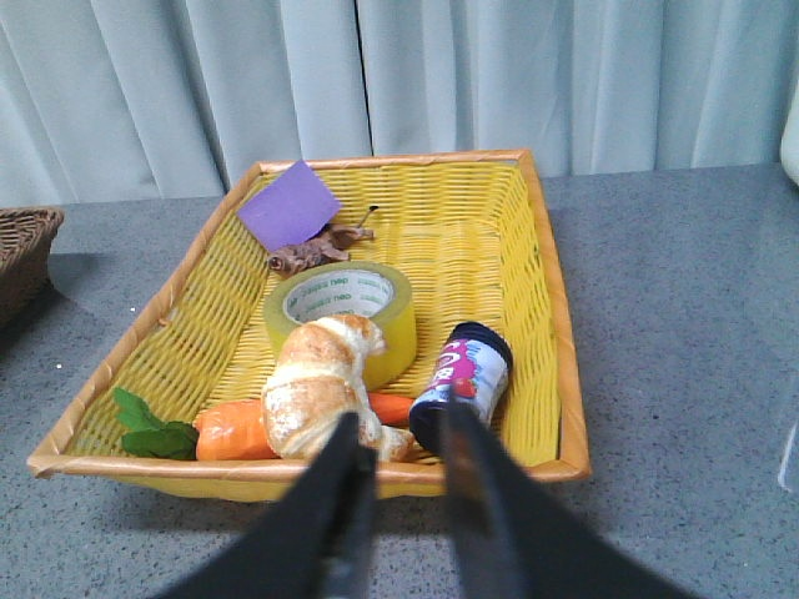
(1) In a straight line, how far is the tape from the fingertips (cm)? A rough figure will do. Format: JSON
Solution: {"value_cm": 38}
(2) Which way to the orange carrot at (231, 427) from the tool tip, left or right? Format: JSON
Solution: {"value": "left"}
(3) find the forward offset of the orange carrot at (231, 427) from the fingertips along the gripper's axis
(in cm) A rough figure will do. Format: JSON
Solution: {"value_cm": 20}
